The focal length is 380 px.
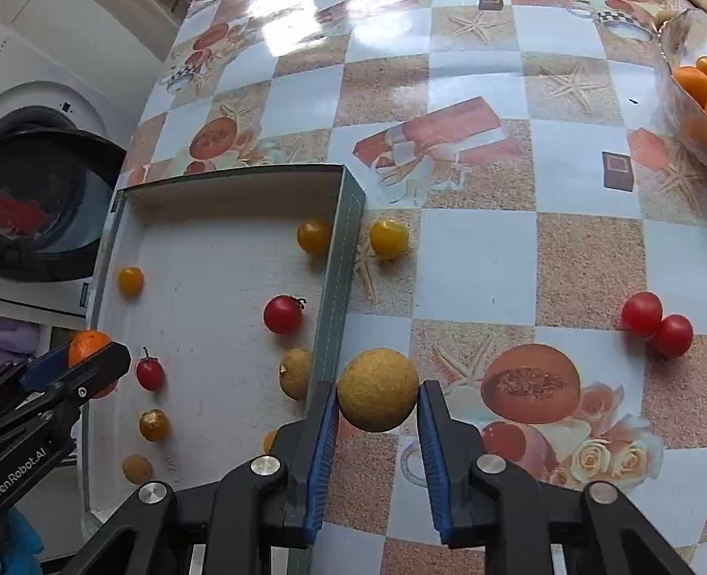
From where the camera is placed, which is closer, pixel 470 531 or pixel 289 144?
pixel 470 531

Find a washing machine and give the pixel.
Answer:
(35, 205)

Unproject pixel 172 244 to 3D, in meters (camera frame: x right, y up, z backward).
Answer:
(-0.144, 0.035, -0.275)

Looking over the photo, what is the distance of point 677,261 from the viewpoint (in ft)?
0.499

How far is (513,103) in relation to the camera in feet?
0.670

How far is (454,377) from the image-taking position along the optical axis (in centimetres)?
18.6

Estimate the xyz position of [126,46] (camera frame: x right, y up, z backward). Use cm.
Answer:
(-72.3, 75.7, -84.7)

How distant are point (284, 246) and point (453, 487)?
19.2 centimetres

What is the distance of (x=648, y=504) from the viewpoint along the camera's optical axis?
131mm

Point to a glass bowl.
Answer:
[687, 138]

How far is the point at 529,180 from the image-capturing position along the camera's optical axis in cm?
19.2

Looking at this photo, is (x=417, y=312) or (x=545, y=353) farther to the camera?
(x=417, y=312)

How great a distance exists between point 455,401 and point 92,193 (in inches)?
38.10

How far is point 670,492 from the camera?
12.7cm

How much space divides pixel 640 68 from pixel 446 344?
241mm

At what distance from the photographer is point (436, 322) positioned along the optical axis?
7.71 inches

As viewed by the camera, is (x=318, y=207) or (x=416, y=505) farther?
(x=318, y=207)

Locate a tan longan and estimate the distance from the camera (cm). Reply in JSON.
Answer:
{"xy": [377, 390], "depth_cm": 11.0}

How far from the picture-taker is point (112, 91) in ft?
2.700

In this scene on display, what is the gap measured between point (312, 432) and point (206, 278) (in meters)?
0.195
